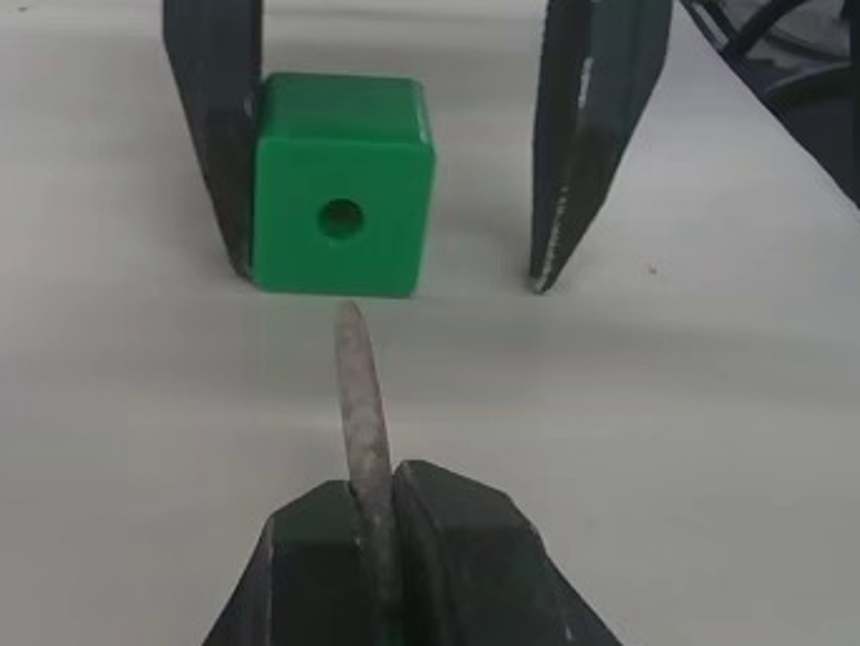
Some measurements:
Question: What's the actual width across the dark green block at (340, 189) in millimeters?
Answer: 29 mm

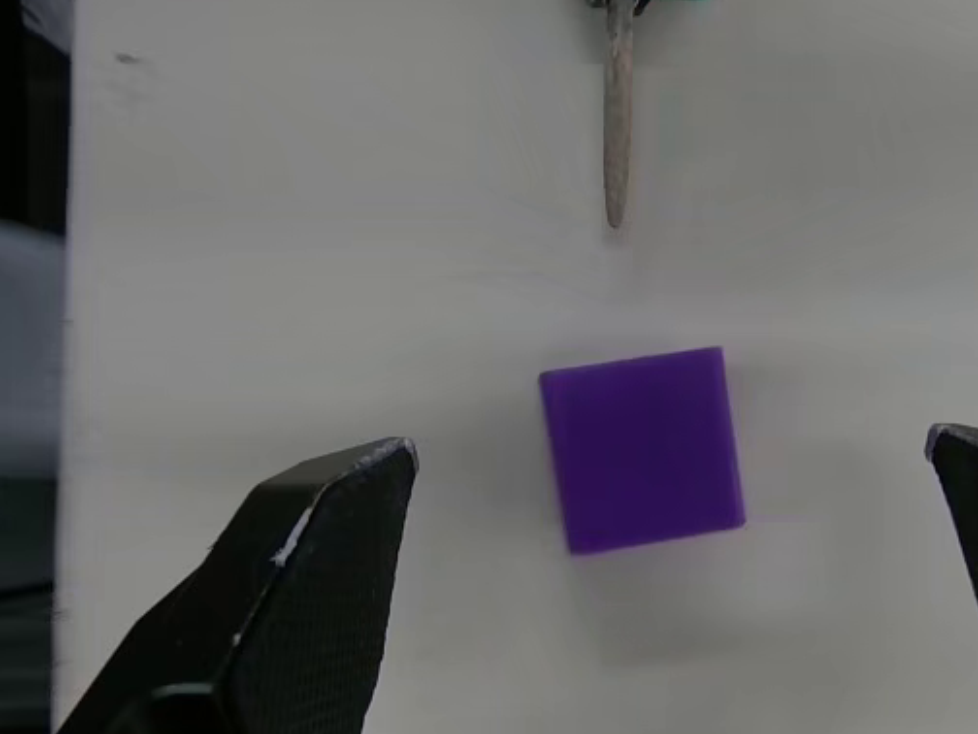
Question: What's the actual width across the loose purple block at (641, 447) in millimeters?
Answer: 29 mm

